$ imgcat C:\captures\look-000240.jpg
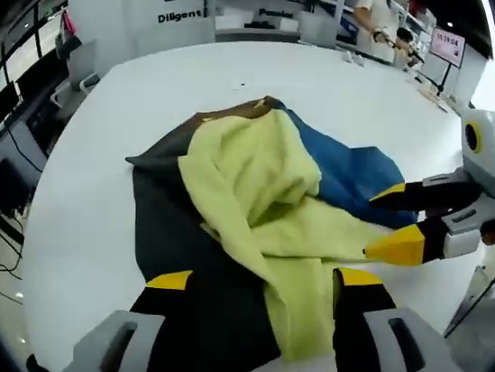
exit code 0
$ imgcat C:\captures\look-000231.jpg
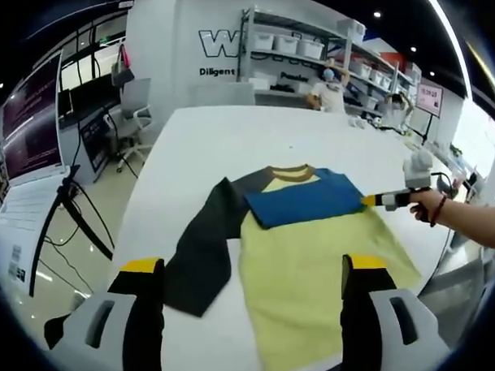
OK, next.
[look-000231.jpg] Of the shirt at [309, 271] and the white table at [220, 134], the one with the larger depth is the white table.
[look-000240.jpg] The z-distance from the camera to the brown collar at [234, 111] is 301 millimetres.
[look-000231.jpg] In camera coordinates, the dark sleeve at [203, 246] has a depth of 266 millimetres.
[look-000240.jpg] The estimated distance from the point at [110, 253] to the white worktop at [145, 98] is 341 millimetres.
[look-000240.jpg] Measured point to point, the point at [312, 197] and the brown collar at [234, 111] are 197 millimetres apart.
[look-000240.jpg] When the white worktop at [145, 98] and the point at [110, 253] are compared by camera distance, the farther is the white worktop at [145, 98].
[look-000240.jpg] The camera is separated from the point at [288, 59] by 567 millimetres.
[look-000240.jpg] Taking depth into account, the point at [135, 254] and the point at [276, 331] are 150 millimetres apart.
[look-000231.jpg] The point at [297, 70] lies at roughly 2370 millimetres from the camera.
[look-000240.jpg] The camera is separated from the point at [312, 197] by 190 millimetres.
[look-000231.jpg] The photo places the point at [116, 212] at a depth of 1200 millimetres.
